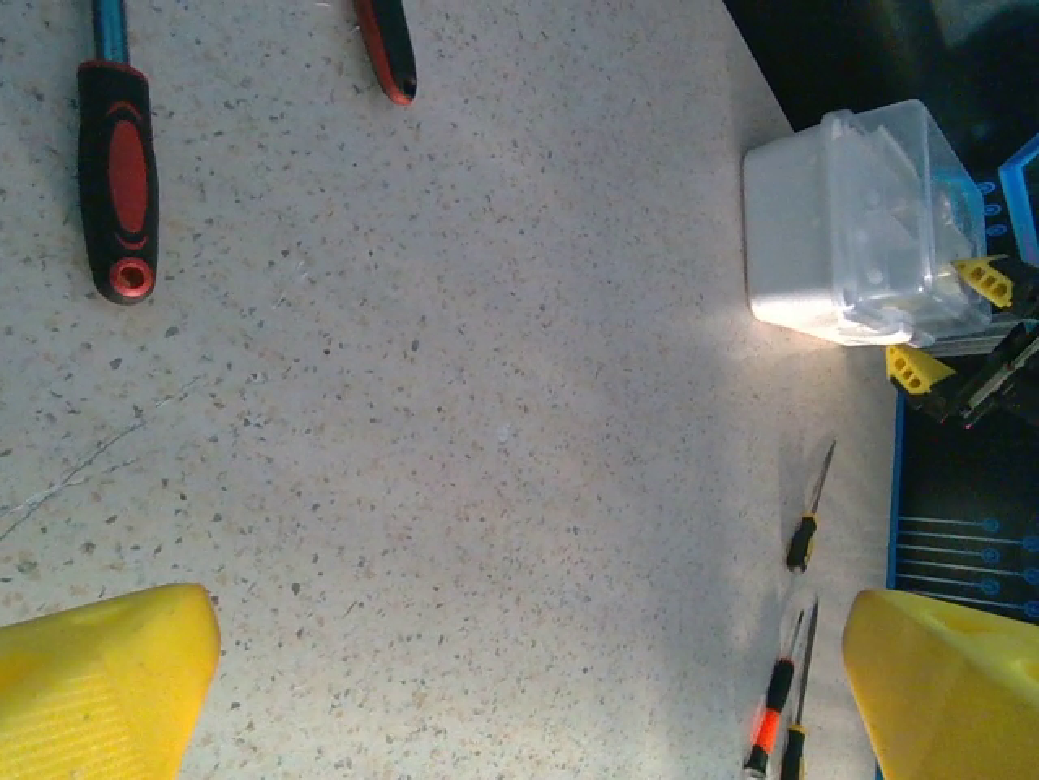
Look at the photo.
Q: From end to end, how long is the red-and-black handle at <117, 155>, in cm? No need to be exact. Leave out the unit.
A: 7
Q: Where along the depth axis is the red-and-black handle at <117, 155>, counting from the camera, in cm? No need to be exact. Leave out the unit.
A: 17
